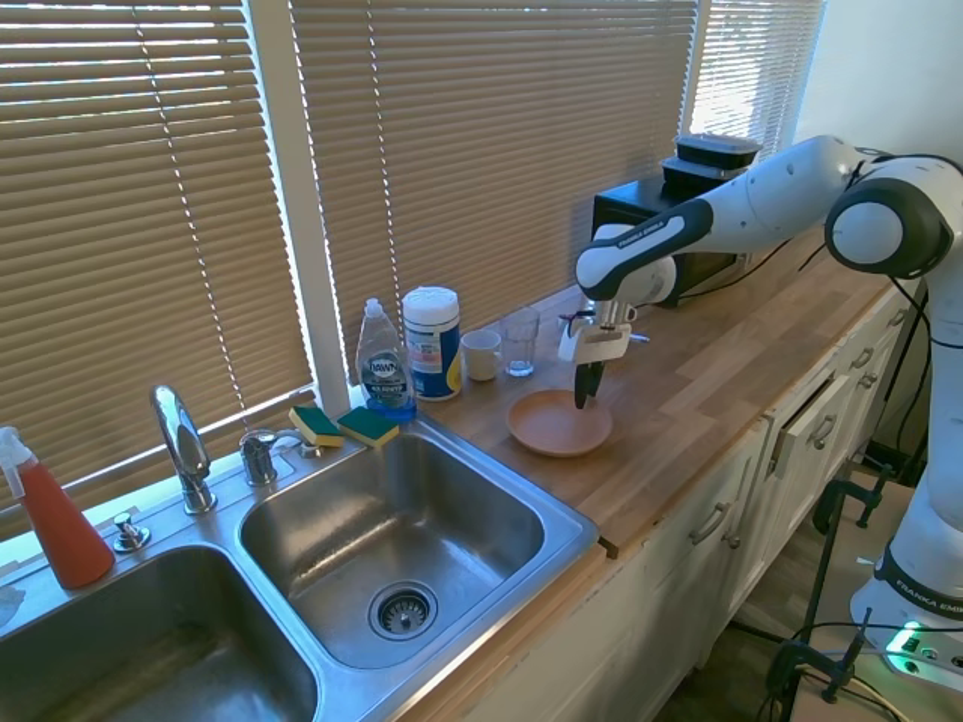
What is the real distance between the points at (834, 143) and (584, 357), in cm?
50.7
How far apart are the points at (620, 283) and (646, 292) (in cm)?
7.0
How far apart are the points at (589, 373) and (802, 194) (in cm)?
49.5
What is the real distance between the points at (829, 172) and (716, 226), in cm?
14.7
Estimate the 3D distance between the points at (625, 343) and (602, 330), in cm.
11.1
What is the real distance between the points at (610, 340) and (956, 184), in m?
0.578
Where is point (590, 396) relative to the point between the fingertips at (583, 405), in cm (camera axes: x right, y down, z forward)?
1.5, -1.8, 0.2
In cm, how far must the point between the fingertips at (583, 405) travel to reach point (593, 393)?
3.1
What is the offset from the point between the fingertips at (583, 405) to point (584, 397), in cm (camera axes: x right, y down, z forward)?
-0.2, -1.6, -2.8
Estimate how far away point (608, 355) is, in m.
1.161
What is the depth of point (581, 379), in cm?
113.9
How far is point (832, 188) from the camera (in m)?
0.726
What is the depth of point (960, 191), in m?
0.675
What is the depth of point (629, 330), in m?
1.186
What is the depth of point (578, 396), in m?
1.155
